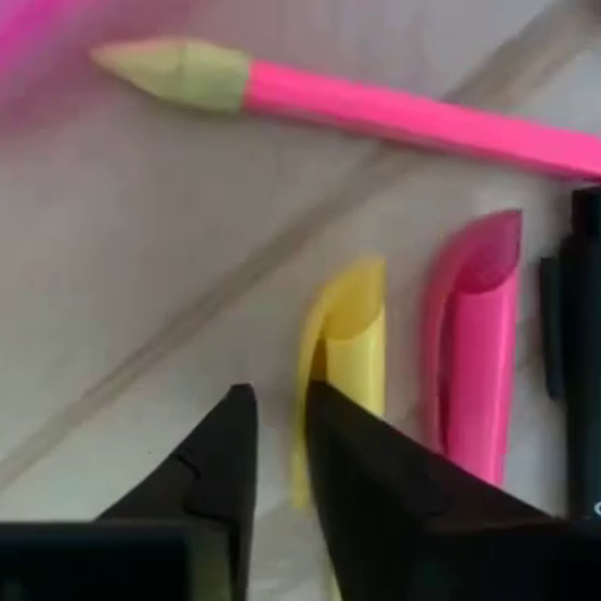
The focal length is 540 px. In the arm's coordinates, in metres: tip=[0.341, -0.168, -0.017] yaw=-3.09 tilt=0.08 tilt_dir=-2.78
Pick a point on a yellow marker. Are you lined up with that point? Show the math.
Yellow marker: pixel (343, 353)
Where the gripper would land: (276, 401)
Gap right in the image ≈ 0.009 m
Gap up in the image ≈ 0.016 m
Image right, in the arm's axes = (cos(yaw), sin(yaw)) = (cos(-3.09), sin(-3.09)) = (-0.999, -0.052)
Image up, in the arm's axes = (-sin(yaw), cos(yaw)) = (0.052, -0.999)
Move = gap right × image right + gap up × image up = 0.009 × (-0.999, -0.052) + 0.016 × (0.052, -0.999) = (-0.008, -0.016) m
Target = tip + move = (0.341, -0.168) + (-0.008, -0.016) = (0.333, -0.184) m
Length of the move = √((-0.008)² + (-0.016)²) = 0.018 m
Lined up (within 0.02 m)? 0.018 < 0.02, so yes
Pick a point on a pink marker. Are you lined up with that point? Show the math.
Pink marker: pixel (473, 341)
Where the gripper would land: (276, 401)
Gap right in the image ≈ 0.030 m
Gap up in the image ≈ 0.018 m
Image right, in the arm's axes = (cos(yaw), sin(yaw)) = (cos(-3.09), sin(-3.09)) = (-0.999, -0.052)
Image up, in the arm's axes = (-sin(yaw), cos(yaw)) = (0.052, -0.999)
Move = gap right × image right + gap up × image up = 0.030 × (-0.999, -0.052) + 0.018 × (0.052, -0.999) = (-0.029, -0.020) m
Target = tip + move = (0.341, -0.168) + (-0.029, -0.020) = (0.312, -0.188) m
Length of the move = √((-0.029)² + (-0.020)²) = 0.035 m
Lined up (within 0.02 m)? 0.035 ≥ 0.02, so no
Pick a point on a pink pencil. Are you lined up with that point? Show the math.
Pink pencil: pixel (439, 117)
Where the gripper would land: (276, 401)
Gap right in the image ≈ 0.021 m
Gap up in the image ≈ 0.054 m
Image right, in the arm's axes = (cos(yaw), sin(yaw)) = (cos(-3.09), sin(-3.09)) = (-0.999, -0.052)
Image up, in the arm's axes = (-sin(yaw), cos(yaw)) = (0.052, -0.999)
Move = gap right × image right + gap up × image up = 0.021 × (-0.999, -0.052) + 0.054 × (0.052, -0.999) = (-0.018, -0.055) m
Target = tip + move = (0.341, -0.168) + (-0.018, -0.055) = (0.323, -0.223) m
Length of the move = √((-0.018)² + (-0.055)²) = 0.058 m
Lined up (within 0.02 m)? 0.058 ≥ 0.02, so no
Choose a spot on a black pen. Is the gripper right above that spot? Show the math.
Black pen: pixel (590, 368)
Where the gripper would land: (276, 401)
Gap right in the image ≈ 0.053 m
Gap up in the image ≈ 0.012 m
Image right, in the arm's axes = (cos(yaw), sin(yaw)) = (cos(-3.09), sin(-3.09)) = (-0.999, -0.052)
Image up, in the arm's axes = (-sin(yaw), cos(yaw)) = (0.052, -0.999)
Move = gap right × image right + gap up × image up = 0.053 × (-0.999, -0.052) + 0.012 × (0.052, -0.999) = (-0.052, -0.015) m
Target = tip + move = (0.341, -0.168) + (-0.052, -0.015) = (0.289, -0.183) m
Length of the move = √((-0.052)² + (-0.015)²) = 0.054 m
Lined up (within 0.02 m)? 0.054 ≥ 0.02, so no
